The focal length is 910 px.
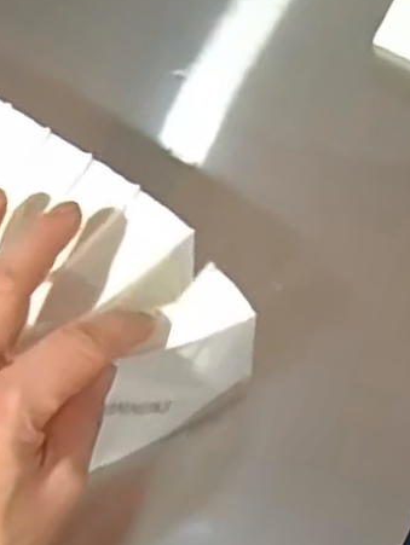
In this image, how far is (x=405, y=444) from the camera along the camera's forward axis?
462 millimetres

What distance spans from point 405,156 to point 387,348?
134 mm

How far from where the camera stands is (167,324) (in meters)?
0.370

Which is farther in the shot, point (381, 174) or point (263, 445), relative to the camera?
point (381, 174)

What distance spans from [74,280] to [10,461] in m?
0.096

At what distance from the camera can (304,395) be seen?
0.478 metres

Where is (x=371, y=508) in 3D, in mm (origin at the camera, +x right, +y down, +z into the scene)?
(86, 121, 457)

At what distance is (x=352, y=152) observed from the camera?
0.574 m

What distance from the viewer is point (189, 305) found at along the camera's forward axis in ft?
1.230

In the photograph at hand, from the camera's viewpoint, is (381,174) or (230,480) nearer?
(230,480)

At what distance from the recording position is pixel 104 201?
39.1 cm

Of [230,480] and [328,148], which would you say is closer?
[230,480]

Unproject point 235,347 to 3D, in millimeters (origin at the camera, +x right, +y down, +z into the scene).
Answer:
(13, 33, 395)

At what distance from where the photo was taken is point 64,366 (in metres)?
0.323

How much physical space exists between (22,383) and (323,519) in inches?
8.38

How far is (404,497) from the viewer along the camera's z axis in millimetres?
456

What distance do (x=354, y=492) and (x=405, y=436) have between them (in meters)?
0.039

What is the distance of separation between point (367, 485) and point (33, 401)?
8.51 inches

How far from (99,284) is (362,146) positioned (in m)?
0.251

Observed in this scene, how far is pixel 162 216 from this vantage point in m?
0.389

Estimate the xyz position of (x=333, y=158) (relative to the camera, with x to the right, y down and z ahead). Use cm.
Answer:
(7.9, -6.9, 57.8)
